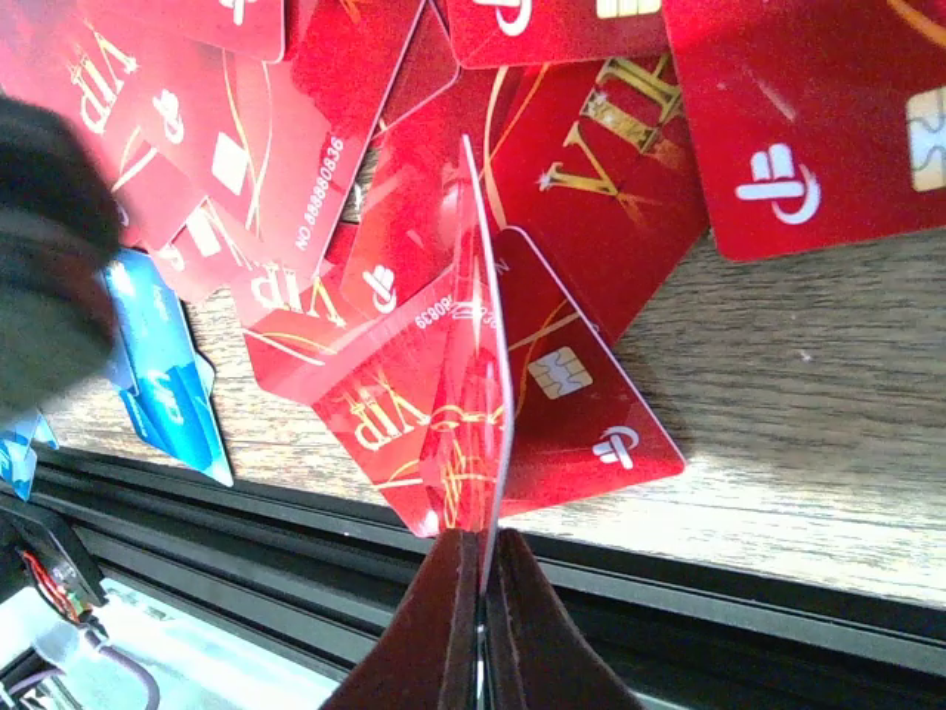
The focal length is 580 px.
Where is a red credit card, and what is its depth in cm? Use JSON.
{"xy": [494, 33], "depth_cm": 8.3}
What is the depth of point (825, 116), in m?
0.068
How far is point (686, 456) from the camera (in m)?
0.103
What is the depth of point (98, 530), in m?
0.322
